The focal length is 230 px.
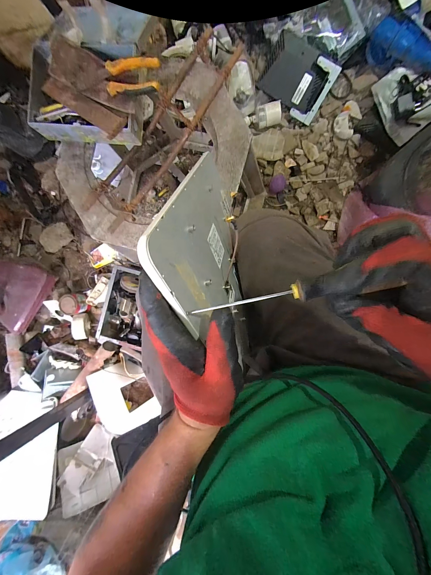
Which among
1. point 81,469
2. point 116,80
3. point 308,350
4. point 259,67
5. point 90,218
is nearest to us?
point 308,350

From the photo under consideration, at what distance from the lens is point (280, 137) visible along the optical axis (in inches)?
30.62

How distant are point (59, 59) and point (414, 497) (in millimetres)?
762

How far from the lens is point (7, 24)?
73.3 centimetres

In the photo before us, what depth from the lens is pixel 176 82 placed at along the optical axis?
1.551 ft

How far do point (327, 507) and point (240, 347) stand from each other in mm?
210

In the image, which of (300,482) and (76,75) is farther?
(76,75)

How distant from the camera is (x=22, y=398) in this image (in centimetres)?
81.4

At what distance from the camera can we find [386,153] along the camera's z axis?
28.59 inches

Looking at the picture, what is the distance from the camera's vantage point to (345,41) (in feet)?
2.25

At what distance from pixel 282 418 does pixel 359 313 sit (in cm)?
15.3

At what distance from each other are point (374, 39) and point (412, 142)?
313 millimetres

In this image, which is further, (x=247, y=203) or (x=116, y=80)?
(x=247, y=203)

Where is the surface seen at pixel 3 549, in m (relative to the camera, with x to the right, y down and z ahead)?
(-0.561, 0.692, 0.618)

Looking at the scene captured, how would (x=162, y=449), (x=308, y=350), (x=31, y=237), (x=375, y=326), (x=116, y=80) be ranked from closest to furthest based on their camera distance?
1. (x=375, y=326)
2. (x=162, y=449)
3. (x=308, y=350)
4. (x=116, y=80)
5. (x=31, y=237)

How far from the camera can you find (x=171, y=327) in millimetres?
210

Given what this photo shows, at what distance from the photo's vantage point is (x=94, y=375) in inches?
29.52

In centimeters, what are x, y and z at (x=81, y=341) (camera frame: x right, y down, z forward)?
(-49.1, 19.7, 85.9)

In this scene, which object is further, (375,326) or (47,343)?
(47,343)

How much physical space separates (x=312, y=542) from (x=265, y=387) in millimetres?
148

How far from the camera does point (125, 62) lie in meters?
0.39

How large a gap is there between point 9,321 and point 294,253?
3.232 ft

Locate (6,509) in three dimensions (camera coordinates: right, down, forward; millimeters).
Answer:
(-702, 743, 786)
